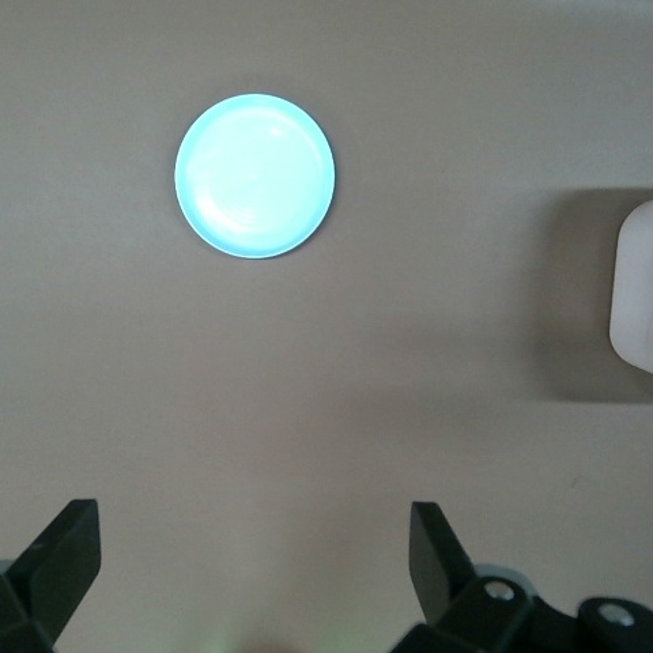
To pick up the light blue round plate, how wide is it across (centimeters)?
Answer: About 18.4 cm.
